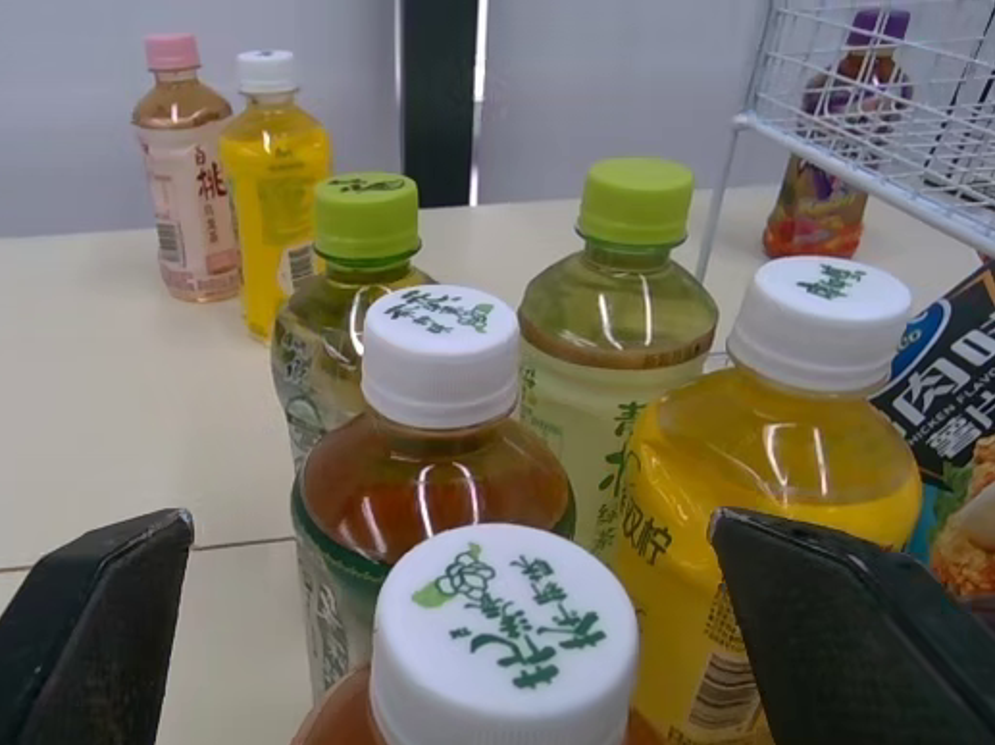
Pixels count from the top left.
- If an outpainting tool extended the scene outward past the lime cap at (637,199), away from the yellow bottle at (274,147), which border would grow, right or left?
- Right.
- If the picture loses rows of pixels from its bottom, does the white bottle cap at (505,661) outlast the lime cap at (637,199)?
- No.
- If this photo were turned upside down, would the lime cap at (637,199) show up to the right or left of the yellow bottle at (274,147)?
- Left.
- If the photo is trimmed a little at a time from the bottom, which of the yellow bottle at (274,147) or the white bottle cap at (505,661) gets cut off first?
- The white bottle cap.
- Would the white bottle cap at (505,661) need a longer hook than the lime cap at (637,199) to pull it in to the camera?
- No.
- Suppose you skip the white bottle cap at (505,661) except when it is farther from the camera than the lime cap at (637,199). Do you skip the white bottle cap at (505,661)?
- Yes.
